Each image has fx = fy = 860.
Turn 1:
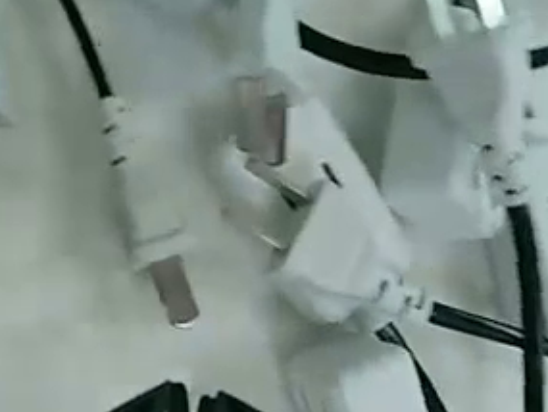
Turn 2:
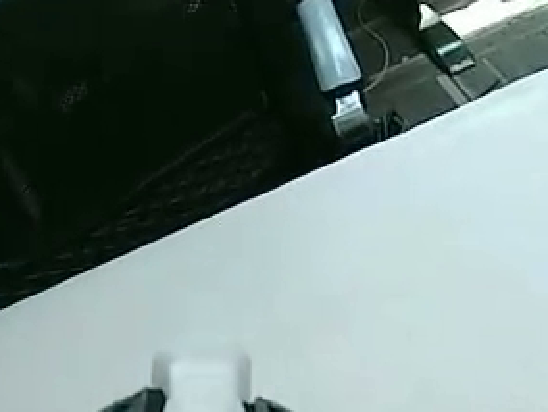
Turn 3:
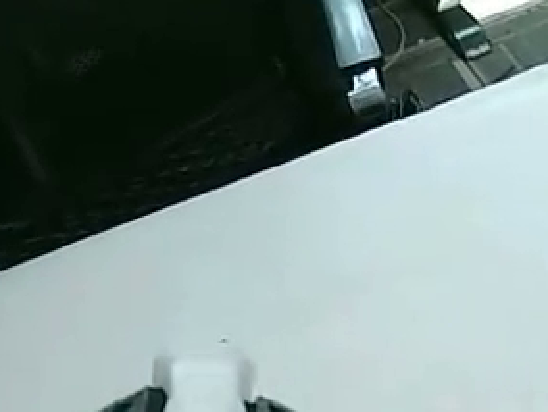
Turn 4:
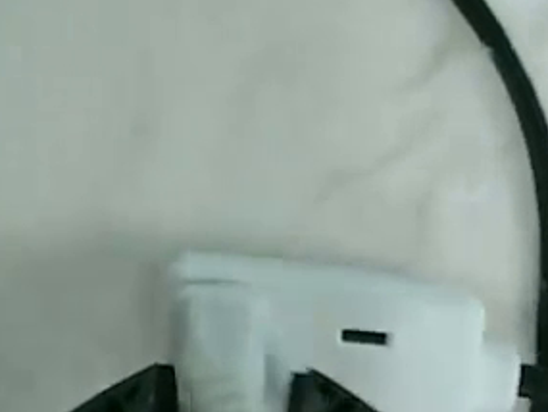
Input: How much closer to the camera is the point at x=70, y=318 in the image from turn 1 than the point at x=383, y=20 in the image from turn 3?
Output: 1625 mm.
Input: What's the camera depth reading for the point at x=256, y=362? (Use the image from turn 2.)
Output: Approximately 389 mm.
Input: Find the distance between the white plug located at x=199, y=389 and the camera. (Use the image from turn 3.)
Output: Approximately 130 mm.
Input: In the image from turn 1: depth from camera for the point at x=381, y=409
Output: Approximately 187 mm.
